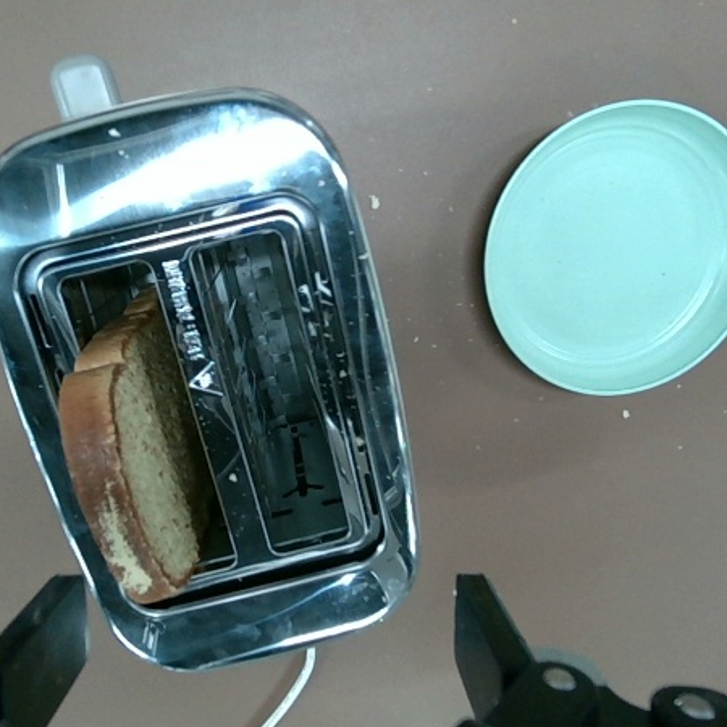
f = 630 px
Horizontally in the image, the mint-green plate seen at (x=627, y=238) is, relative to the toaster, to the right.
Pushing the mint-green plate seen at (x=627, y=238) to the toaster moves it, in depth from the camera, closer
